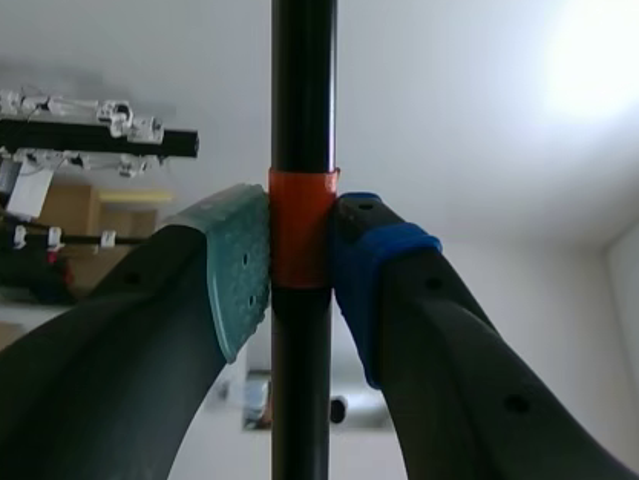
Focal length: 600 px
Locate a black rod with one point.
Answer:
(304, 14)
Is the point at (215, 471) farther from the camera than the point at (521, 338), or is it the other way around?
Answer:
point at (521, 338)
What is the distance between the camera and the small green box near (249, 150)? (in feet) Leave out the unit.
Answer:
not in this picture
